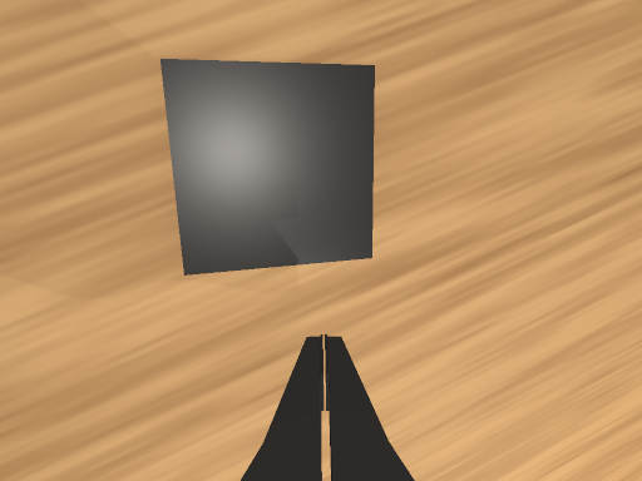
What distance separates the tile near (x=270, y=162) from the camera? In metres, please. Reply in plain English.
The tile near (x=270, y=162) sits 0.139 m from the camera.
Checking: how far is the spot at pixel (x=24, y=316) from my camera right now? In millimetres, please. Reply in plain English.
The camera sees the spot at pixel (x=24, y=316) at a depth of 134 mm.
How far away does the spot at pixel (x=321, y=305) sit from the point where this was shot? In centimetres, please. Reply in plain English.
Along the camera's viewing axis, the spot at pixel (x=321, y=305) is 16.0 cm out.
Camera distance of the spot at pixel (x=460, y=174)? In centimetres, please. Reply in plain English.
The depth of the spot at pixel (x=460, y=174) is 16.2 cm.
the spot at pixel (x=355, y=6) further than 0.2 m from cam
no
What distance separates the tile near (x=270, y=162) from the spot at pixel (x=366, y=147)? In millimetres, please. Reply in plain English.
Measured point to point, the tile near (x=270, y=162) and the spot at pixel (x=366, y=147) are 38 mm apart.
